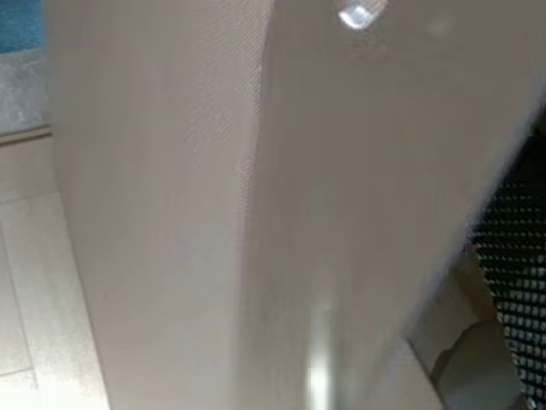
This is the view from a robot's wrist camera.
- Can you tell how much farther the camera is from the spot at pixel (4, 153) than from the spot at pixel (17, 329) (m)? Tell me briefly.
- 0.21 m behind.
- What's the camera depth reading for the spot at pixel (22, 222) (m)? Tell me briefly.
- Approximately 1.24 m.
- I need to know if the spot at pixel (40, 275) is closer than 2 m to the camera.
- yes
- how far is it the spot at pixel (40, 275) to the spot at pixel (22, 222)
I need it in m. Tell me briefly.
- It comes to 0.11 m.
